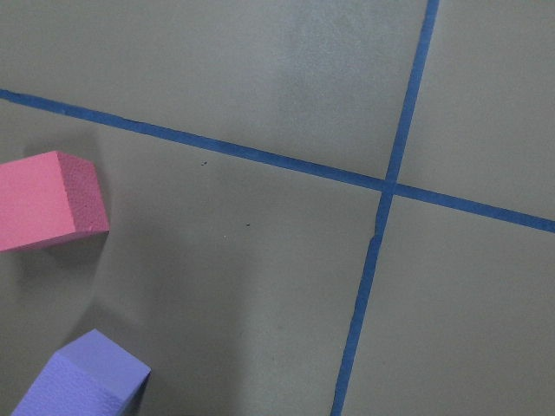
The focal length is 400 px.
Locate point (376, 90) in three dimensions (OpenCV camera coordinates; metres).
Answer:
(0.083, -0.099, 0.341)

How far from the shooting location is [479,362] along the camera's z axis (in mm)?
335

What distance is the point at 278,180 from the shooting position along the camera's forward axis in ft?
1.113

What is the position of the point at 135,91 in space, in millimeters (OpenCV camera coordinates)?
(-122, -98, 342)

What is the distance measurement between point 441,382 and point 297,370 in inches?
4.78

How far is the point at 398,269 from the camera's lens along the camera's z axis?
0.337 meters

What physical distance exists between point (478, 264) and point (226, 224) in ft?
0.703

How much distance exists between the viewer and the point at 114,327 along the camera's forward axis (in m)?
0.336

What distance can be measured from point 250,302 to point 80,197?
15.6 cm

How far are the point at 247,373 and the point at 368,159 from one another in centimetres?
20.6

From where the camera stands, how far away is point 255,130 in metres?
0.341

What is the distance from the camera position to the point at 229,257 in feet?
1.107

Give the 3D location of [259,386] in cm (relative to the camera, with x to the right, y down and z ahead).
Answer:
(-1.6, 15.0, 33.4)

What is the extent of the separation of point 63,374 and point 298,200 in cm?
21.4

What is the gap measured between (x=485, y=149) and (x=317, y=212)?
0.152m

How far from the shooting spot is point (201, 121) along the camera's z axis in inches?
13.42

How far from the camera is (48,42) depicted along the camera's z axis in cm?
34.4

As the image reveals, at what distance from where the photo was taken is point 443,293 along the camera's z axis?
13.24 inches
